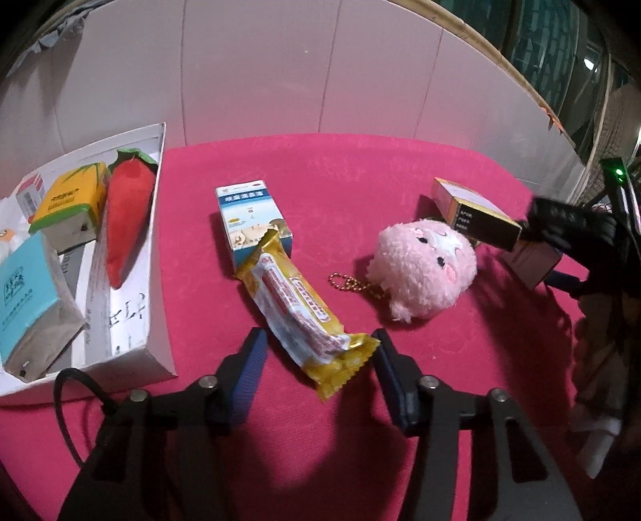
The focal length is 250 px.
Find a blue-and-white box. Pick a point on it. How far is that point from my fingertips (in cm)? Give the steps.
Where the fingertips would meet: at (318, 333), depth ≈ 13.1 cm
Blue-and-white box: at (252, 217), depth ≈ 14.4 cm
Ahead = object depth − fingertip depth = 14.4 − 13.1 = 1.3 cm
Right of the fingertips ≈ -4.0 cm
Down from the fingertips ≈ -6.7 cm
Distance = √(ahead² + right² + down²) = √(1.3² + (-4.0)² + (-6.7)²) = 7.9 cm
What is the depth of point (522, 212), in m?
0.290
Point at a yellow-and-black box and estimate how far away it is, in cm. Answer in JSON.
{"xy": [473, 213], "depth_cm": 13.4}
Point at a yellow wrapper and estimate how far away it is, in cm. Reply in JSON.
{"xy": [297, 305], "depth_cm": 10.4}
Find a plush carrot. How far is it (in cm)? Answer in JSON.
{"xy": [128, 229], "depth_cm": 11.5}
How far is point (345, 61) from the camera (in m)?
0.248
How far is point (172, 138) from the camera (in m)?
0.246
